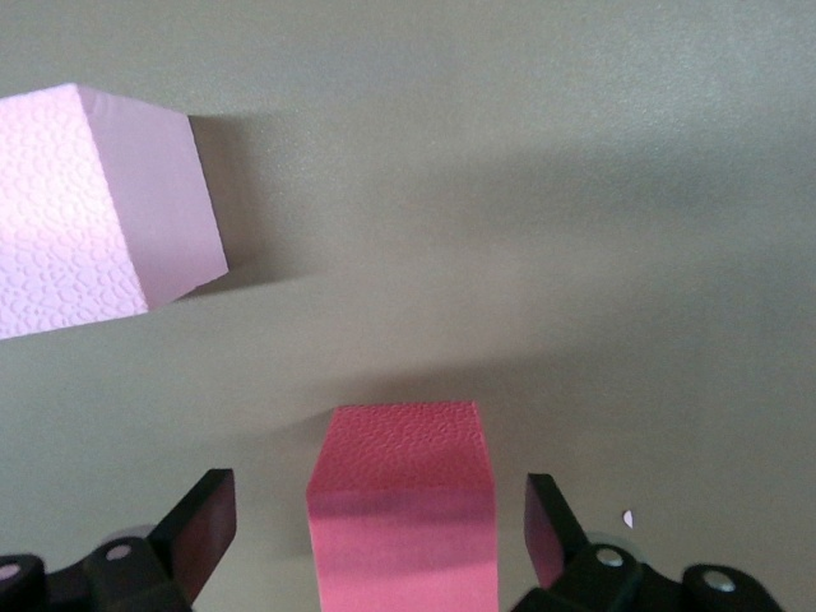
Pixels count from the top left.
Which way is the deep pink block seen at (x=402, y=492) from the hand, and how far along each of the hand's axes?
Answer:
Should be 0.008 m right, 0.011 m up and 0.019 m back.
